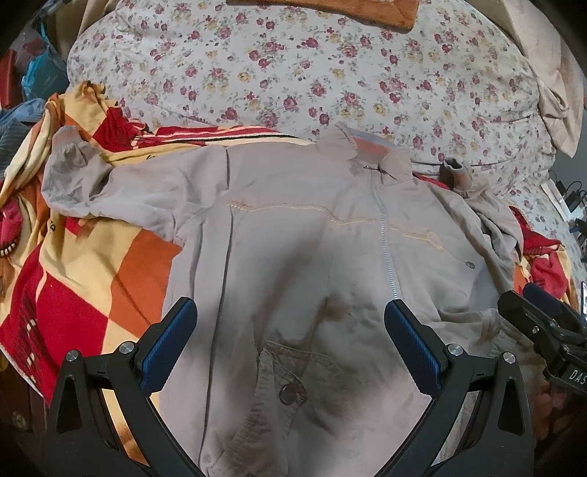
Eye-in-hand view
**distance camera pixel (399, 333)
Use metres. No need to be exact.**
0.09 metres

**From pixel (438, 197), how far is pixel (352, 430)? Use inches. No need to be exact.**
15 inches

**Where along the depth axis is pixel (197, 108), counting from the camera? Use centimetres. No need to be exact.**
36 centimetres

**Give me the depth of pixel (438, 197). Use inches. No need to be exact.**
13 inches

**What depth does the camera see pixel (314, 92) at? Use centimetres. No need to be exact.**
35 centimetres

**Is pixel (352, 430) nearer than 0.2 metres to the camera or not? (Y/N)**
Y

